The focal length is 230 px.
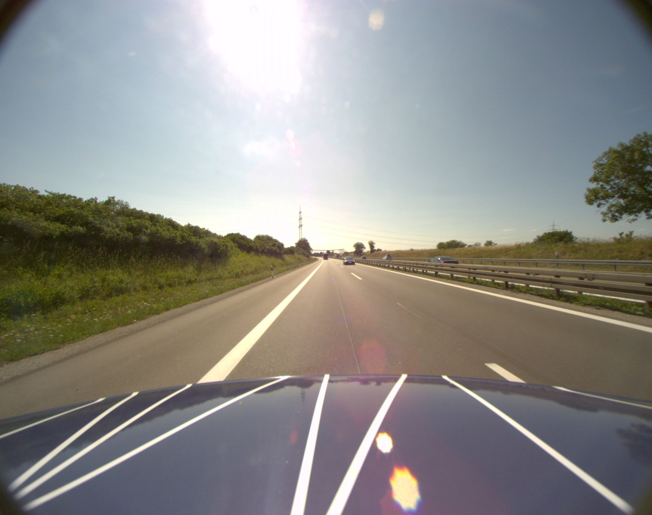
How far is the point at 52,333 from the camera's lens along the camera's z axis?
5.86m

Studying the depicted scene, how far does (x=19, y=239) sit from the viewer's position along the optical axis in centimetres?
804

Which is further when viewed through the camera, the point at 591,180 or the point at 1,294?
the point at 591,180

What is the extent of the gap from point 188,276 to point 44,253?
5.68 meters

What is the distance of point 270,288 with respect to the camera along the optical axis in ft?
42.6

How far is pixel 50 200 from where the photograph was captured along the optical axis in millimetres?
9859

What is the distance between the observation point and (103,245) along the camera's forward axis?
33.0ft

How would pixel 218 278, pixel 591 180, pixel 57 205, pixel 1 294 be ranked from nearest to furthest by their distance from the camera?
pixel 1 294 → pixel 57 205 → pixel 218 278 → pixel 591 180

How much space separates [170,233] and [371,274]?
14868mm

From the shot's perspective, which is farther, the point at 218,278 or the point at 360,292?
the point at 218,278

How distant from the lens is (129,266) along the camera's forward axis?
1061 cm

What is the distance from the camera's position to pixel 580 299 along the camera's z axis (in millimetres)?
6753

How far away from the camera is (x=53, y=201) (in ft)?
29.1

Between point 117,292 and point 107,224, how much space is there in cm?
417

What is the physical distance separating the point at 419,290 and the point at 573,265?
21.5 metres

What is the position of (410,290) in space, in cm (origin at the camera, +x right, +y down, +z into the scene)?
(390, 141, 1072)

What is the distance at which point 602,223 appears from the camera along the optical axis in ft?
65.7

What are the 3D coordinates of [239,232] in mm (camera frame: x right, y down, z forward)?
(-13462, -4216, 35296)

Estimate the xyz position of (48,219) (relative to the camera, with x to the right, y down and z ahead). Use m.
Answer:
(-10.94, -1.58, 8.99)

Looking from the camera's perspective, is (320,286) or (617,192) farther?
(617,192)

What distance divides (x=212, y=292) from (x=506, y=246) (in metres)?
38.4

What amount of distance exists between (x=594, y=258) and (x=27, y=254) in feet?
119

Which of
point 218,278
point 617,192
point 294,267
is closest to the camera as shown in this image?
point 218,278
